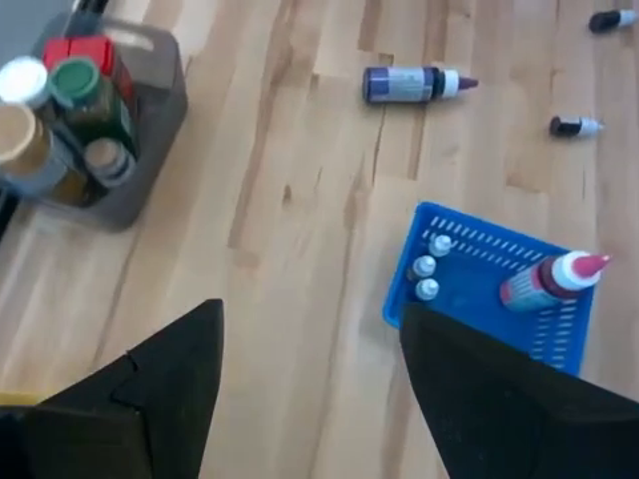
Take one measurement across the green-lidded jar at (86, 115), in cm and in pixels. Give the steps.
Physical size ≈ 5.4 cm
Edge pixels: (68, 127), (119, 96)
Size in the image = √((119 − 68)² + (127 − 96)²) = 60 px
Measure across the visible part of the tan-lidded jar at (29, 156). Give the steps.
Physical size ≈ 5.4 cm
Edge pixels: (12, 182), (49, 129)
Size in the image = √((49 − 12)² + (182 − 129)²) = 65 px
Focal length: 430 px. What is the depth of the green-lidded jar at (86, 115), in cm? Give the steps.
Depth = focal length × physical size ÷ size in the image = 430 × 5.4 ÷ 60 = 38.7 cm
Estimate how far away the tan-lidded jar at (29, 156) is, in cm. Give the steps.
Depth = focal length × physical size ÷ size in the image = 430 × 5.4 ÷ 65 = 35.7 cm
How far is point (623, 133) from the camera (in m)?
0.46
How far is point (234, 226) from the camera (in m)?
0.44
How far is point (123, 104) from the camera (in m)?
0.42
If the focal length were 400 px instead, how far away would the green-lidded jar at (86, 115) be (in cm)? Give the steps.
Depth = focal length × physical size ÷ size in the image = 400 × 5.4 ÷ 60 = 36.0 cm
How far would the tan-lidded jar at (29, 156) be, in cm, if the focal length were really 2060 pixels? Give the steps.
Depth = focal length × physical size ÷ size in the image = 2060 × 5.4 ÷ 65 = 171.1 cm
